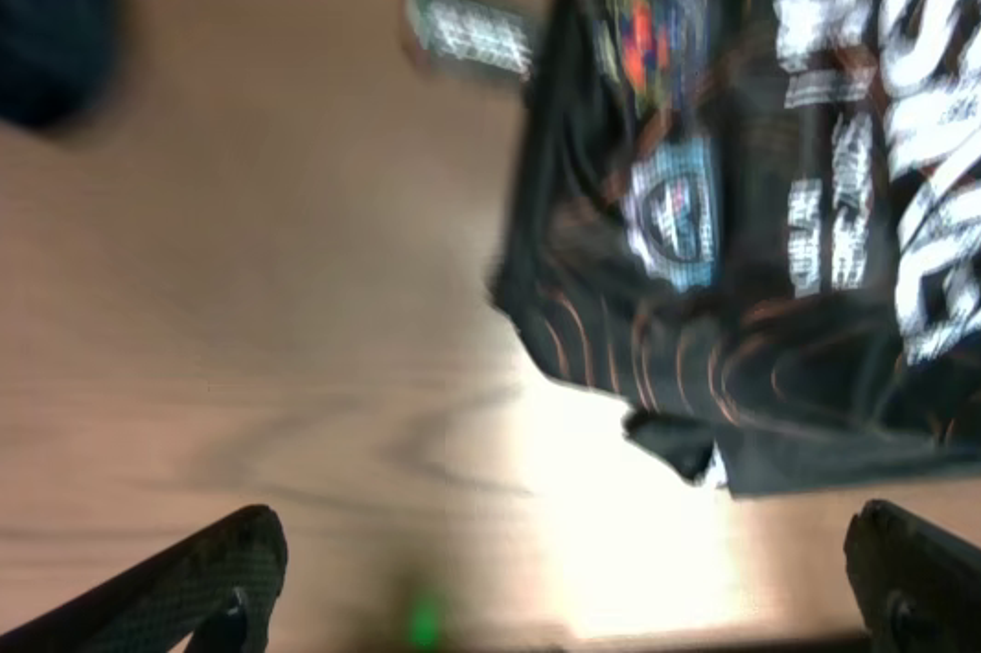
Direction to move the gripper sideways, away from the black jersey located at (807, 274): left.
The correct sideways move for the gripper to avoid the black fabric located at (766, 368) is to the left.
